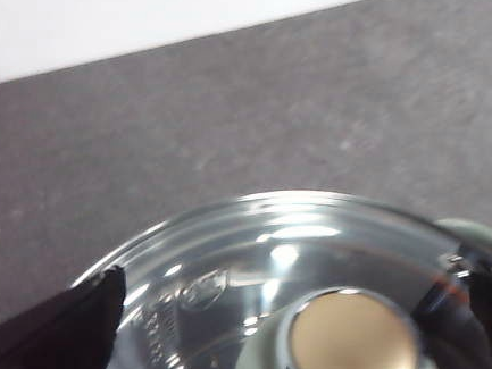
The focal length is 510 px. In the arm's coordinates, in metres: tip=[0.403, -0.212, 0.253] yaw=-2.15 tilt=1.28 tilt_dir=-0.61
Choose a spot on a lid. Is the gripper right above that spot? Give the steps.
Lid: pixel (209, 271)
Spot straight below the gripper: (290, 358)
Offset right in the image ~ -0.039 m
Offset up in the image ~ 0.094 m
Image right, in the arm's axes = (cos(yaw), sin(yaw)) = (cos(-2.15), sin(-2.15)) = (-0.547, -0.837)
Image up, in the arm's axes = (-sin(yaw), cos(yaw)) = (0.837, -0.547)
Move = offset right * image right + offset up * image up = -0.039 * (-0.547, -0.837) + 0.094 * (0.837, -0.547) = (0.100, -0.019) m
Goal = tip + move = (0.403, -0.212) + (0.100, -0.019) = (0.503, -0.231) m
Length of the move = sqrt(0.100**2 + (-0.019)**2) = 0.102 m
Lined up (within 0.02 m)? 0.102 >= 0.02, so no
